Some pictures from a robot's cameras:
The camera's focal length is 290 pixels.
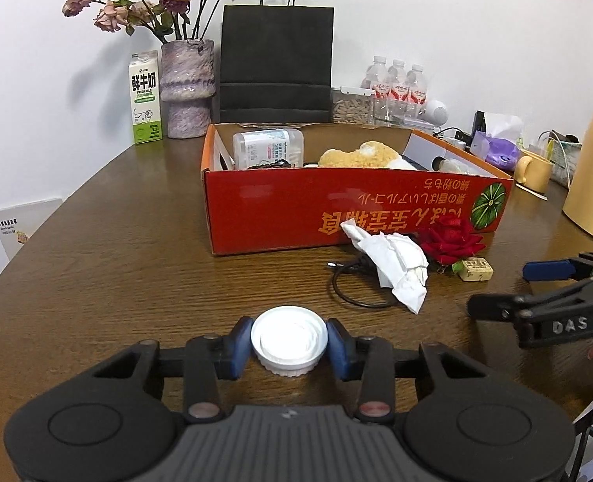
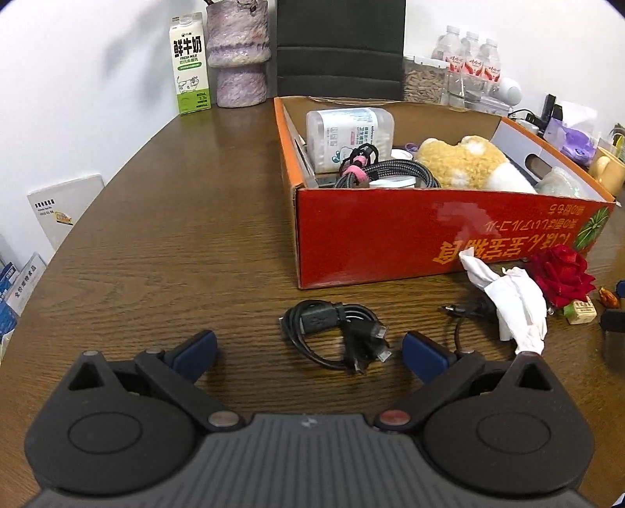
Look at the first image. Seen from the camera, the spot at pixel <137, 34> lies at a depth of fifty-five centimetres.
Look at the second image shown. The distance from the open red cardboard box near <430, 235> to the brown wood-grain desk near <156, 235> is twenty-two centimetres.
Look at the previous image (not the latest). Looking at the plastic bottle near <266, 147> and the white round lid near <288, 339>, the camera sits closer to the white round lid.
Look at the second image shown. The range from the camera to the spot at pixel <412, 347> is thirteen centimetres.
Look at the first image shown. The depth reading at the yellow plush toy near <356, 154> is thirty-two centimetres.
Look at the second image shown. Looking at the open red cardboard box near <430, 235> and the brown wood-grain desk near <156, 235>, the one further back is the brown wood-grain desk.
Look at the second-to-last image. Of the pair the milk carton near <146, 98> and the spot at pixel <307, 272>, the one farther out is the milk carton near <146, 98>.
